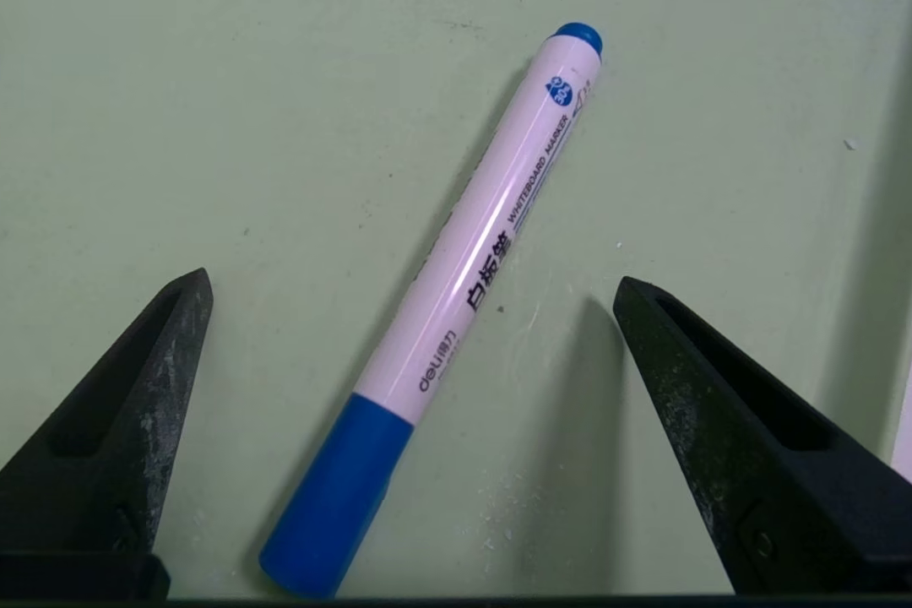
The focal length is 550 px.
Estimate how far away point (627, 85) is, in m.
0.15
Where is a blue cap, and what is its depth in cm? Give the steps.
Pixel: (306, 556)
Endpoints: (302, 480), (372, 518)
Apparent span = √((372 - 302)² + (518 - 480)²) = 80 px
Actual span ≈ 1.6 cm
Depth = focal length · actual span / apparent span = 550 · 1.6 / 80 = 11.0 cm
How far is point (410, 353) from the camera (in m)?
0.11
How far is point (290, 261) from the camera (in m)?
0.13
